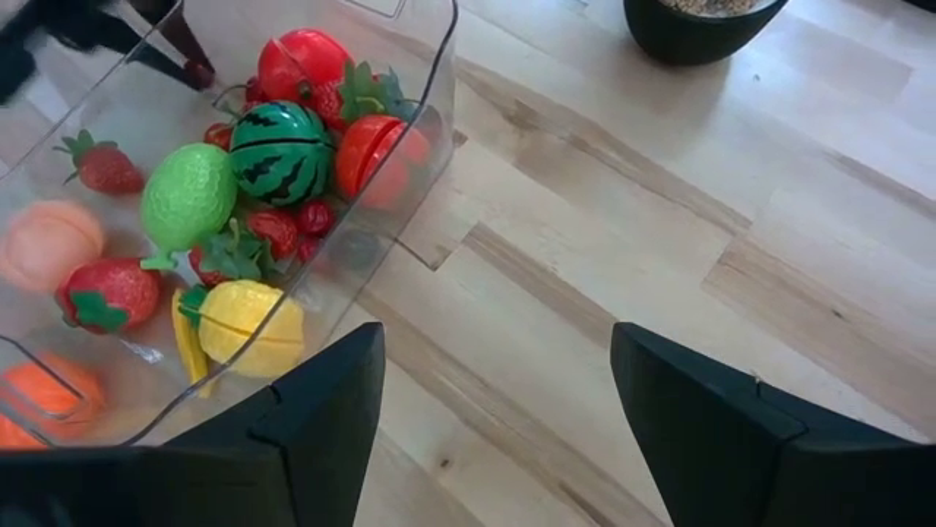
<question>How much is the distance from the tupperware at (x=383, y=191) to the produce at (x=278, y=151)?</question>
<answer>2.7 inches</answer>
<question>For my lab report, what is the width of the produce?</question>
<answer>2.3 inches</answer>
<question>Find the distance between the tupperware and the camera.</question>
<answer>9.7 inches</answer>
